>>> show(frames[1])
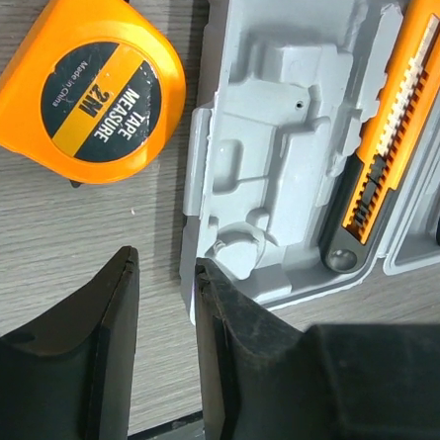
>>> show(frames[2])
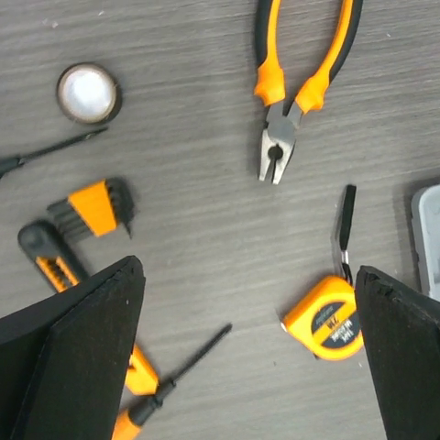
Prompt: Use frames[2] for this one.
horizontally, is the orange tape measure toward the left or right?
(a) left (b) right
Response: b

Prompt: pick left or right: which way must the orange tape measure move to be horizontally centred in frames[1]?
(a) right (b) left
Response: a

